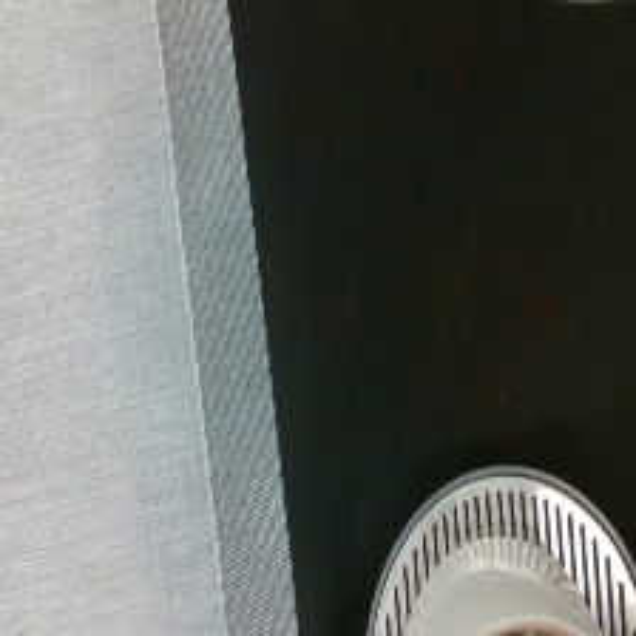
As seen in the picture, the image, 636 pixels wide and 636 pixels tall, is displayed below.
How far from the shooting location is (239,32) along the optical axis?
398 mm

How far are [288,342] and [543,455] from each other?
14.7 centimetres

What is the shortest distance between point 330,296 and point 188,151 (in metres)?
0.10

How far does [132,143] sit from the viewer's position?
405 mm

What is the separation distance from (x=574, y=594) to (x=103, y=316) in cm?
27.5

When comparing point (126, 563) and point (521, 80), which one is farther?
point (126, 563)

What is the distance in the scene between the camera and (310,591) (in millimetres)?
397

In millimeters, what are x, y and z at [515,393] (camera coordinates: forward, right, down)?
(386, 103, 27)

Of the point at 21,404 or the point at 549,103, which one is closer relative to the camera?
the point at 549,103

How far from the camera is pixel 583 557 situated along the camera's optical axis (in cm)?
35.9

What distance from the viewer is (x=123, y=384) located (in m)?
0.41

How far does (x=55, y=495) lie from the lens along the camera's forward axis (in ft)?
1.35

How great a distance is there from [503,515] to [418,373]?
0.07 meters

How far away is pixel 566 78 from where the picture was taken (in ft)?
1.25

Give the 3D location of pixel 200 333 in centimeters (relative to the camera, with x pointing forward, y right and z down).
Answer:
(40.3, -7.4, 0.6)

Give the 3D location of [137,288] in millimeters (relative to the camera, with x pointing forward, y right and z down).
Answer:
(406, -111, -12)

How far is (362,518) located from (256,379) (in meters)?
0.08

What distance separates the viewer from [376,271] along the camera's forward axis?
392mm

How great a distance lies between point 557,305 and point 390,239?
0.09 meters

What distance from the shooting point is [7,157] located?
41.2 cm

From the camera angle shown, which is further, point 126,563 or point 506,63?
point 126,563
